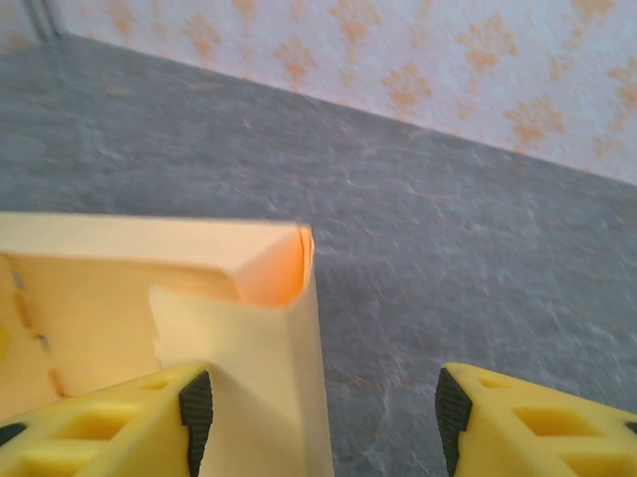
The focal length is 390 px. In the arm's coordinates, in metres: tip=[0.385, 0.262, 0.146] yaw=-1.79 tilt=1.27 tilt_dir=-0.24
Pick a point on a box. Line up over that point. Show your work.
Box: at (239, 288)
Where the gripper would land: below the image
Error right in the image ~ -0.021 m
Error up in the image ~ 0.015 m
Image right, in the arm's axes = (cos(yaw), sin(yaw)) = (cos(-1.79), sin(-1.79)) = (-0.217, -0.976)
Image up, in the arm's axes = (-sin(yaw), cos(yaw)) = (0.976, -0.217)
Move = error right * image right + error up * image up = -0.021 * (-0.217, -0.976) + 0.015 * (0.976, -0.217) = (0.019, 0.017) m
New position = tip + move = (0.385, 0.262) + (0.019, 0.017) = (0.404, 0.279) m
Length of the move = sqrt(0.019**2 + 0.017**2) = 0.025 m
Already lined up (within 0.02 m)? 0.025 >= 0.02, so no
